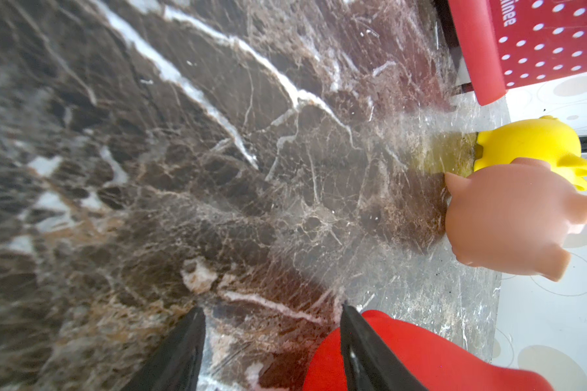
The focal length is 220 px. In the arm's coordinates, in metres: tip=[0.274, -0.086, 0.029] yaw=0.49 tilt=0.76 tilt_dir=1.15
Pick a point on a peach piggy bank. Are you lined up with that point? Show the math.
Peach piggy bank: pixel (516, 208)
Where the gripper would land if it went straight down: (245, 299)
Gap right in the image ~ 0.264 m
Gap up in the image ~ 0.034 m
Image right, in the arm's axes = (cos(yaw), sin(yaw)) = (cos(0.49), sin(0.49)) = (0.882, 0.471)
Image up, in the arm's axes = (-sin(yaw), cos(yaw)) = (-0.471, 0.882)
Move = gap right * image right + gap up * image up = 0.264 * (0.882, 0.471) + 0.034 * (-0.471, 0.882) = (0.217, 0.154) m
Target = tip + move = (0.274, -0.086) + (0.217, 0.154) = (0.491, 0.068) m
Distance to move = sqrt(0.217**2 + 0.154**2) = 0.266 m
Lined up (within 0.02 m)? 0.266 >= 0.02, so no
